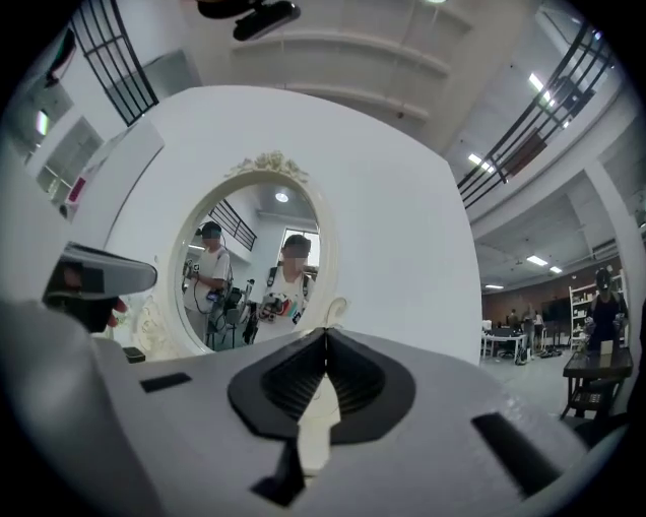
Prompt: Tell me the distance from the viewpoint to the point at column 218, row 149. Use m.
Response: 0.482

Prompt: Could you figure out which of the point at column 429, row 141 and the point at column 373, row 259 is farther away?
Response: point at column 429, row 141

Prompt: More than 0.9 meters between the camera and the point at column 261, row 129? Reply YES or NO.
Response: NO.

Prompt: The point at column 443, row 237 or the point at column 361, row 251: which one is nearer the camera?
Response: point at column 361, row 251

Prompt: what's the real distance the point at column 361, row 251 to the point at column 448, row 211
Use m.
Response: 0.514

